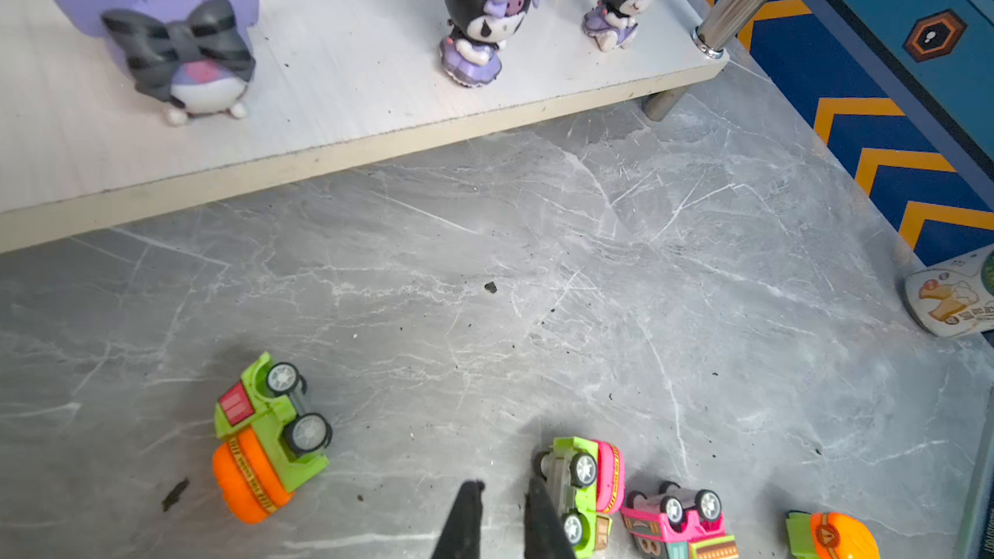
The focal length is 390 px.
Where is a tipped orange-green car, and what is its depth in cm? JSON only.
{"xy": [270, 439], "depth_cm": 14.1}
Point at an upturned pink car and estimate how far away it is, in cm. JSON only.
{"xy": [679, 531], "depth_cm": 18.2}
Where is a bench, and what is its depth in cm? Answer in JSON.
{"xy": [622, 301], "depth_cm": 25.9}
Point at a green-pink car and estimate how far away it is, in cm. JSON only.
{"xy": [587, 492], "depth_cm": 17.4}
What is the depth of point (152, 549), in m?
0.137
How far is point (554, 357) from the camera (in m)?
0.224
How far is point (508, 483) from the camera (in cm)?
18.8
